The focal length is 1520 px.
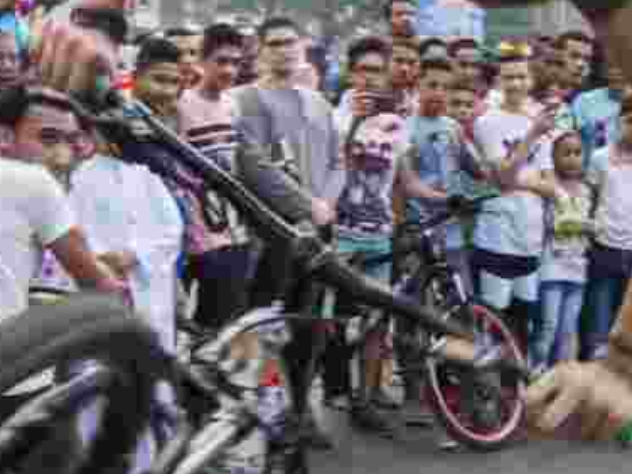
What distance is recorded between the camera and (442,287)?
720 cm

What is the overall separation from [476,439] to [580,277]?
1.64m

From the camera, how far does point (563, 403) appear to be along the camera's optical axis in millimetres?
1995

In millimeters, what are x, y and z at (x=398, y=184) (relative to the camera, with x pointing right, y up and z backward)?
(427, 272, -7919)

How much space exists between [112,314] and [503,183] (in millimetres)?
6150

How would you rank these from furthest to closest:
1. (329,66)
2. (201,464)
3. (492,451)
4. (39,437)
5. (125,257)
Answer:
(329,66)
(492,451)
(125,257)
(201,464)
(39,437)

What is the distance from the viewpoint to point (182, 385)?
81.8 inches

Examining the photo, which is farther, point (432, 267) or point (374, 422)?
point (432, 267)

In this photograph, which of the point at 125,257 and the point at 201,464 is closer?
the point at 201,464

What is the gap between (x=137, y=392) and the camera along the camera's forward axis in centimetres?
190

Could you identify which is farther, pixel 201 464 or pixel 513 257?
pixel 513 257

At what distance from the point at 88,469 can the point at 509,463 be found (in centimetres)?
527

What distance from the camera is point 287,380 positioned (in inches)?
95.7

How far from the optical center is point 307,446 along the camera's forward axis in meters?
2.45

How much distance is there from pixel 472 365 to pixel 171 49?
4199 mm

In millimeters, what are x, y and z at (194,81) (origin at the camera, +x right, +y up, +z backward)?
(-668, 853, -8320)

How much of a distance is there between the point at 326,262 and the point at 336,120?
5810 millimetres

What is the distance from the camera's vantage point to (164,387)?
2.03 meters

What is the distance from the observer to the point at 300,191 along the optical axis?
2.46 m

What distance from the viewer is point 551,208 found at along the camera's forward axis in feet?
26.8

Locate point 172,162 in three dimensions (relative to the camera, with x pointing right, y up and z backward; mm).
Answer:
(-219, 113, -2306)

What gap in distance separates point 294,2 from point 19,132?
51309 millimetres

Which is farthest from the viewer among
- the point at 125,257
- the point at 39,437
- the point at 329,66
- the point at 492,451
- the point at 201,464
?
the point at 329,66
